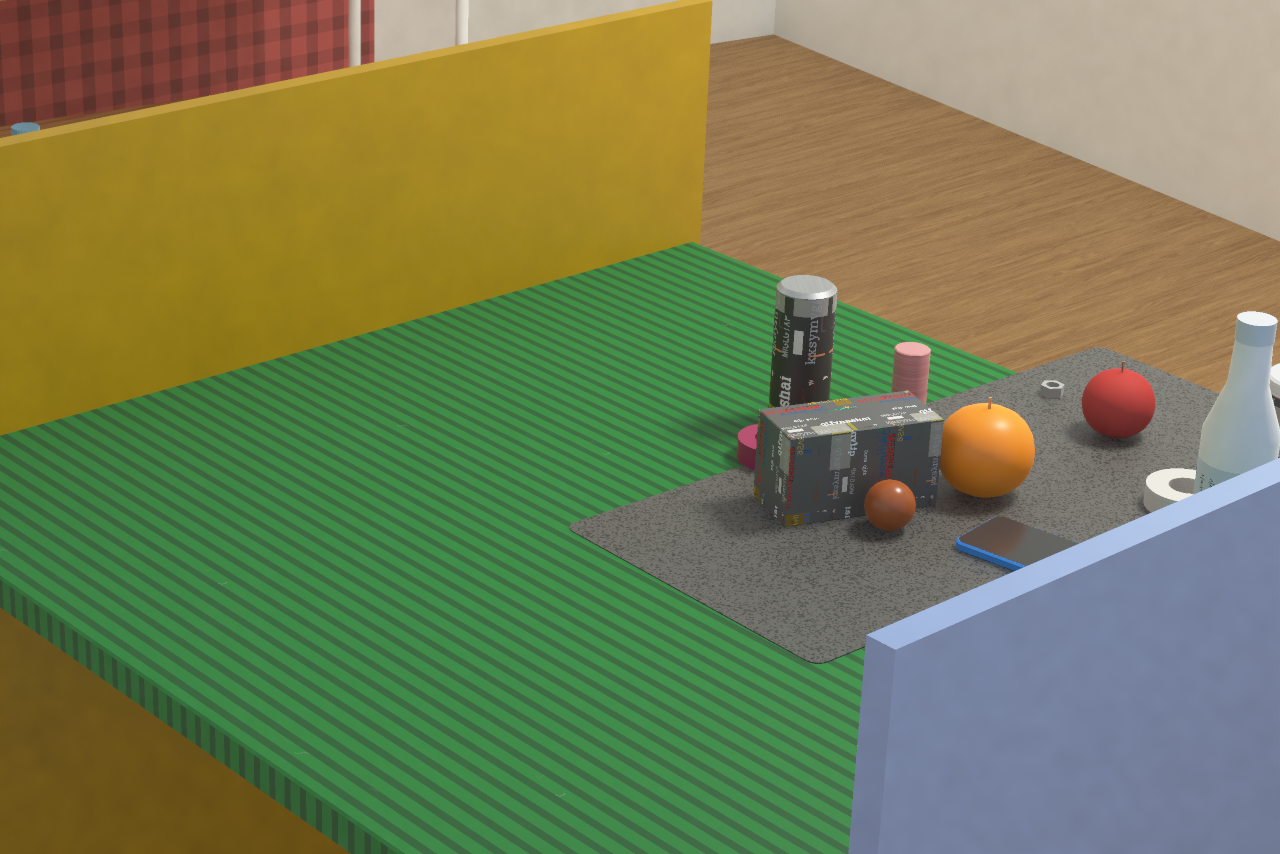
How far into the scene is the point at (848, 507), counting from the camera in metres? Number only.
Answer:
2.26
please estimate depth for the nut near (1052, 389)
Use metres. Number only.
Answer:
2.51
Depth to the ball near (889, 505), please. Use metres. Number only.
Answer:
2.22
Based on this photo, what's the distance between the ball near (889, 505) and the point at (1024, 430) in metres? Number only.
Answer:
0.15
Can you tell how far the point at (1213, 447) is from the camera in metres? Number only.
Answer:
2.10
